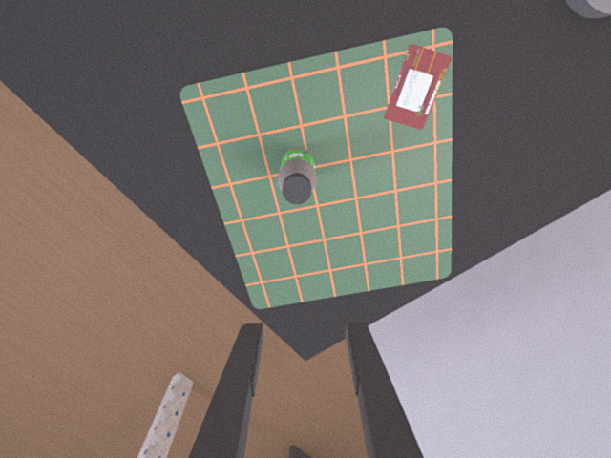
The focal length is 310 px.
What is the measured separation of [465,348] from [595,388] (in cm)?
20.3

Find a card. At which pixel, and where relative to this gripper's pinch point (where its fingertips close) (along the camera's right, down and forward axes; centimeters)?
(417,86), offset (13.7, -21.5, 24.9)

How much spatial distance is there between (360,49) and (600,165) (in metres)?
0.367

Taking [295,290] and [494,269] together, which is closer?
[295,290]

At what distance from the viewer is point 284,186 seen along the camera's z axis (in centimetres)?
30.7

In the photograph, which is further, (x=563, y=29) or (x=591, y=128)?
(x=591, y=128)

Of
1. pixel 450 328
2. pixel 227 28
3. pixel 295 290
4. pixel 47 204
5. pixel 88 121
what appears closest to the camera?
pixel 227 28

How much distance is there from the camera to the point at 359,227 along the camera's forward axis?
45.7 centimetres

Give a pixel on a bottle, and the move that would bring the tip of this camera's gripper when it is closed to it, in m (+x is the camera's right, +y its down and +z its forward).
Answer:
(297,176), offset (-0.008, -0.093, 0.179)

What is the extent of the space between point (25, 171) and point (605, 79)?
170.8cm

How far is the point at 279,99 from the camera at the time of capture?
1.246 ft

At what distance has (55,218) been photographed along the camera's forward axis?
4.298 ft

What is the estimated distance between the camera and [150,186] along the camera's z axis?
42.6cm

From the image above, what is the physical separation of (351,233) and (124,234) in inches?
48.72

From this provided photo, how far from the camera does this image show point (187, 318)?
155.5cm

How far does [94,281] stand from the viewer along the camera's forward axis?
145.3cm

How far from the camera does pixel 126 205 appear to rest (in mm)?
1290

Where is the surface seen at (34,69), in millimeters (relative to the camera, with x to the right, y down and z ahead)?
(-320, -189, 363)

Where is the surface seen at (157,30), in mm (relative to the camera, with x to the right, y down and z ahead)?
(-168, -225, 347)
